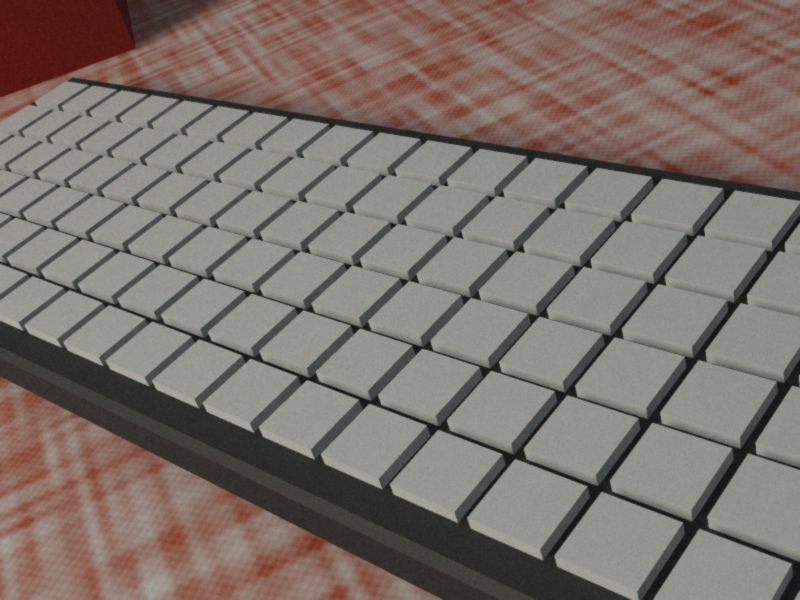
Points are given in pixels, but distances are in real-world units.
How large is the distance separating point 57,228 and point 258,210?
74 millimetres

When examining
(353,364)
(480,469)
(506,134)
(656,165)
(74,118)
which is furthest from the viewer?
(74,118)

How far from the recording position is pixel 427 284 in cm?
26.2

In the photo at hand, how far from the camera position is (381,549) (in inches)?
8.09

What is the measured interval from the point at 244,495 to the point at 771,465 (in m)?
0.111

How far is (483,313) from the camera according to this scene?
0.243 m

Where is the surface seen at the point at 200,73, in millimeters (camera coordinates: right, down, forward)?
(-83, -95, 447)

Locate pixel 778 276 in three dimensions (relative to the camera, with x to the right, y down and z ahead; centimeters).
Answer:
(8.0, -0.5, 22.6)

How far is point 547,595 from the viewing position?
0.182 meters

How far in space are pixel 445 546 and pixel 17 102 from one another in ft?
1.174

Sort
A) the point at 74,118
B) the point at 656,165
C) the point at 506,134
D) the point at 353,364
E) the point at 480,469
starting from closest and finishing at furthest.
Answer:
the point at 480,469 < the point at 353,364 < the point at 656,165 < the point at 506,134 < the point at 74,118

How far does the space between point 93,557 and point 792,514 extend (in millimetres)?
148

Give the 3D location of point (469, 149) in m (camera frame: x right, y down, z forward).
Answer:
(0.020, -0.043, 0.303)

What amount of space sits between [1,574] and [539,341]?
0.431 feet

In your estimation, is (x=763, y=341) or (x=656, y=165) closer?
(x=763, y=341)

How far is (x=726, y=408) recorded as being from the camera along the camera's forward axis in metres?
0.201

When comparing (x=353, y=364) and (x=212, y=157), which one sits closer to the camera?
(x=353, y=364)

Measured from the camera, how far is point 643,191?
10.50 inches

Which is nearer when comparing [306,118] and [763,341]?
[763,341]

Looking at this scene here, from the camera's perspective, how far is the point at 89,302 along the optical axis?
29.1 cm

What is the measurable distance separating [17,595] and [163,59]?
0.959ft

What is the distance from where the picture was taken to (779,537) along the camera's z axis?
0.176m

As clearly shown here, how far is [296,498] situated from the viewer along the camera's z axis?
0.716 ft
